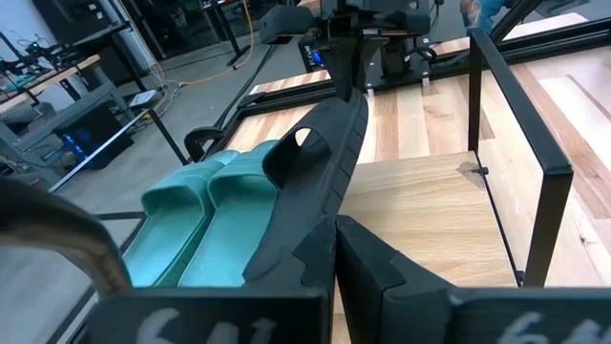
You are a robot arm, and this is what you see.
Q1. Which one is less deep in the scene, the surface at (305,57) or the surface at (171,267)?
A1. the surface at (171,267)

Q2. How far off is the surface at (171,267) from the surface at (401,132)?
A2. about 0.393 m

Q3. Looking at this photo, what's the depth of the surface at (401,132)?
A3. about 0.515 m

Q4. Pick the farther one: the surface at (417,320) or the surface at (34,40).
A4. the surface at (34,40)

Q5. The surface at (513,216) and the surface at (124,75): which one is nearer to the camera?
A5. the surface at (513,216)

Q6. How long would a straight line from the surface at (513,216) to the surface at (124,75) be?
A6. about 4.891 m

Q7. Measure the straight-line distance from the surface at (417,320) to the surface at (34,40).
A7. about 4.509 m

